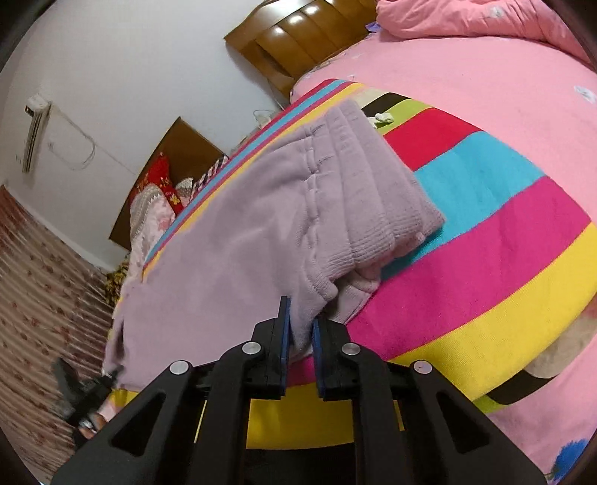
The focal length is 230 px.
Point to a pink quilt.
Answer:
[485, 21]

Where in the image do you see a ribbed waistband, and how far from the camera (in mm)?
[373,194], 125 mm

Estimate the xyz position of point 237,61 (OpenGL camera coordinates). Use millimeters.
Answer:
(-411, 1222, -1176)

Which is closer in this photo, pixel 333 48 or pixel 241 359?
pixel 241 359

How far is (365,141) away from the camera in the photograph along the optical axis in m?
0.160

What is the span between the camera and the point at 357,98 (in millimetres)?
279

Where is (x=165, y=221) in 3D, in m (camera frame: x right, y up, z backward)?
(-0.799, 0.131, -1.238)

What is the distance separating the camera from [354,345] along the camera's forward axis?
0.079 m

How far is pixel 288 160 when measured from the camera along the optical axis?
202 millimetres

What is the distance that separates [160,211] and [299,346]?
1.459 meters

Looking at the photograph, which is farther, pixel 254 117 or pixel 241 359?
pixel 254 117

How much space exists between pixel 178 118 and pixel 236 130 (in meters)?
0.455

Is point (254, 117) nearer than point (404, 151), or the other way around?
point (404, 151)

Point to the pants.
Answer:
[242,243]

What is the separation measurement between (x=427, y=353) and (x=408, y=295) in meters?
0.031

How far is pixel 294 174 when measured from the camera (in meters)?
0.193

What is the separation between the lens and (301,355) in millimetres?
121

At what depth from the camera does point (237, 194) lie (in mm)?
234

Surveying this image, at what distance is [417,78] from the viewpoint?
382 mm

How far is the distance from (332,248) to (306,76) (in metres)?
1.323
